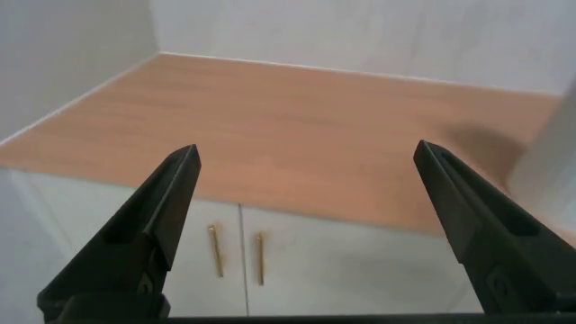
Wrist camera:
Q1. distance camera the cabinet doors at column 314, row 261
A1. about 54cm

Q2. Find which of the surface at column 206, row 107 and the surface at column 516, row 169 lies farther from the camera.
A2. the surface at column 206, row 107

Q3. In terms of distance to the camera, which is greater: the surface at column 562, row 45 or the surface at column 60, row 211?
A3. the surface at column 562, row 45

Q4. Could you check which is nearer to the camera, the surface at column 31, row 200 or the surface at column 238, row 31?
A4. the surface at column 31, row 200

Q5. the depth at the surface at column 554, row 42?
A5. about 79cm

